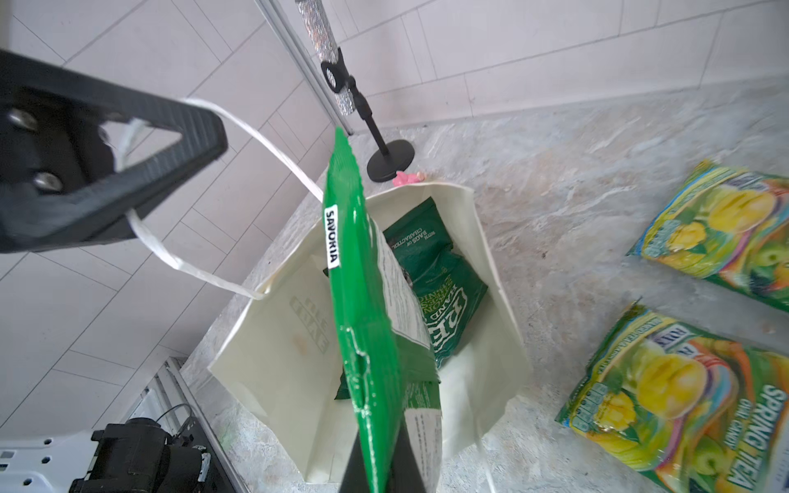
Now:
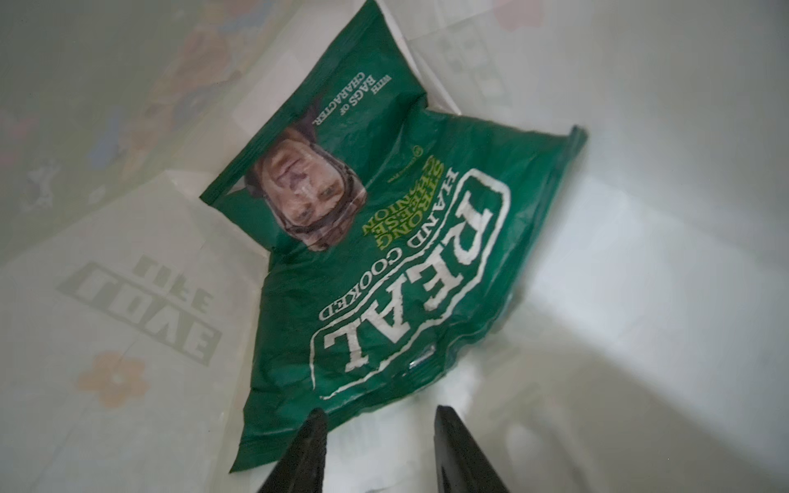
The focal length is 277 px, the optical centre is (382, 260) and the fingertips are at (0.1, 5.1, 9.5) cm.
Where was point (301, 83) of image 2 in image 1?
[389, 226]
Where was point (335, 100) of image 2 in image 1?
[405, 238]
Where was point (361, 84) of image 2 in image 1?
[419, 233]
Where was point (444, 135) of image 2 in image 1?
[456, 264]
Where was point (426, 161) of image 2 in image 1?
[446, 277]
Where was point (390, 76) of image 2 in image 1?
[435, 232]
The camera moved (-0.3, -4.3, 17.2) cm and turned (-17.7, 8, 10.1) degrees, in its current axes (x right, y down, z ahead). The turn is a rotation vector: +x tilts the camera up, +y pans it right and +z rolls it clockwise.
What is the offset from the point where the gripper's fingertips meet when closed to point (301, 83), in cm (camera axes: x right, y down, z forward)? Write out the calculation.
Same point in image 1: (389, 226)
Lens distortion: small
Corrected for the turn = (389, 226) rotated by (17.7, -8, -10.1) degrees = (334, 135)
Shift in y = 135 − 83 = 52 px
Pixels from centre = 135 − 260 = -125 px
Depth = (focal length × move down − pixels from centre × move ahead) ÷ shift = (277 × (-4.3) − (-125) × 17.2) ÷ 52 = (-1191.1 − (-2150)) ÷ 52 = 958.9 ÷ 52 = 18.4 cm
Right of the camera ≈ -5.5 cm
Down from the camera ≈ -11.0 cm
From the fingertips = (right, down, depth) − fingertips = (-5.5, -11.0, 18.4) − (0.1, 5.1, 9.5) = (-5.6, -16.1, 8.9) cm
Between the fingers? no
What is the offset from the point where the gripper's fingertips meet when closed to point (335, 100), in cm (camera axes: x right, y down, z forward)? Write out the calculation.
Same point in image 1: (405, 238)
Lens distortion: small, but non-square pixels can throw off triangulation
Estimated depth ≈ 18.5 cm
Right of the camera ≈ -3.1 cm
Down from the camera ≈ -10.0 cm
From the fingertips = (right, down, depth) − fingertips = (-3.1, -10.0, 18.5) − (0.1, 5.1, 9.5) = (-3.2, -15.1, 9.0) cm
Between the fingers? no
